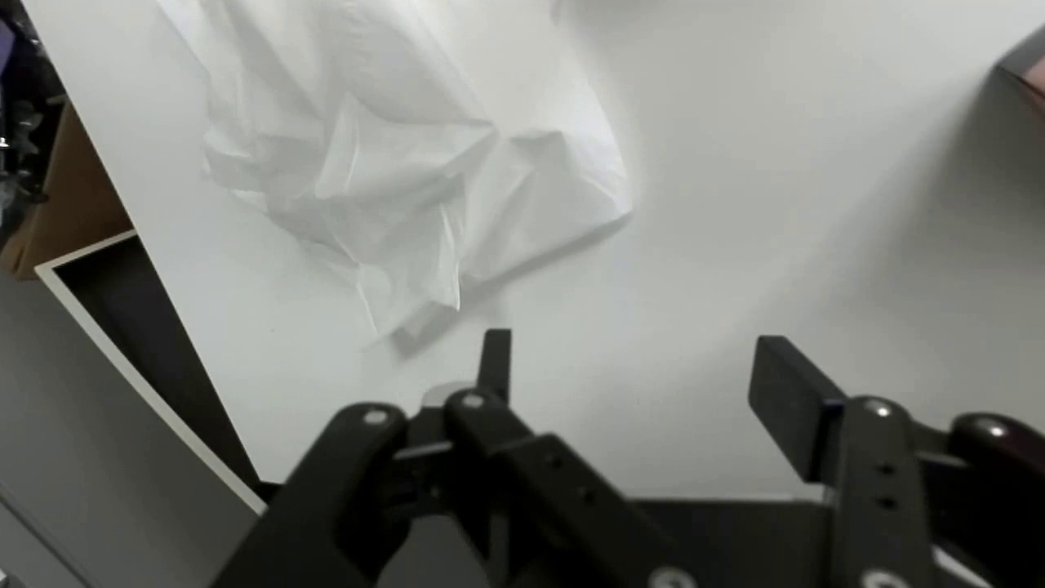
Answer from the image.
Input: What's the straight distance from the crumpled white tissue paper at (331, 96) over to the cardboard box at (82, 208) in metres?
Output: Approximately 0.901 metres
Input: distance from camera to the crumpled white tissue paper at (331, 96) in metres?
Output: Approximately 0.333 metres
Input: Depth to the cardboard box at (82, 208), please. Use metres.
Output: Approximately 0.985 metres
